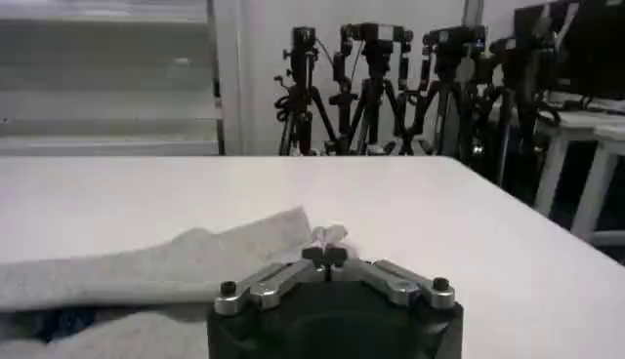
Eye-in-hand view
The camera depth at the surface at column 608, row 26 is 109 cm.
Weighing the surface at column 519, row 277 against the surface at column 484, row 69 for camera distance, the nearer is the surface at column 519, row 277.
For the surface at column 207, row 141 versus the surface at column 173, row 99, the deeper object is the surface at column 173, row 99.
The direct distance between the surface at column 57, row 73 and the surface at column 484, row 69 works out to 153 cm.
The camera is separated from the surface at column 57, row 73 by 119 cm.
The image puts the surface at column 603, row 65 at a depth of 113 cm.
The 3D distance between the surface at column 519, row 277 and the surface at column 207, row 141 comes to 88 cm.
